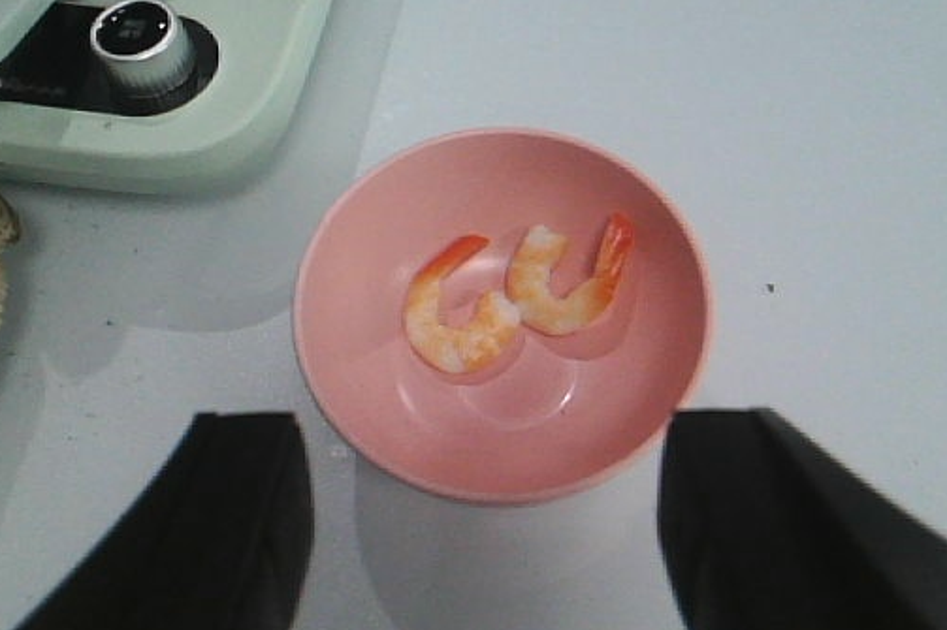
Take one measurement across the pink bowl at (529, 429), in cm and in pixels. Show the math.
Real size ≈ 13.3 cm
Opposite edges: (294, 316), (708, 316)
Apparent size = 708 − 294 = 414 px
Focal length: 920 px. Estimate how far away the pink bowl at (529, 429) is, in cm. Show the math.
Distance = focal length × real size ÷ apparent size = 920 × 13.3 ÷ 414 = 29.6 cm
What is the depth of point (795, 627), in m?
0.08
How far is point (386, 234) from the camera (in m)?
0.34
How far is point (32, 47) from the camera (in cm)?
35.9
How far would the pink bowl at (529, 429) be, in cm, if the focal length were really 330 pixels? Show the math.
Distance = focal length × real size ÷ apparent size = 330 × 13.3 ÷ 414 = 10.6 cm
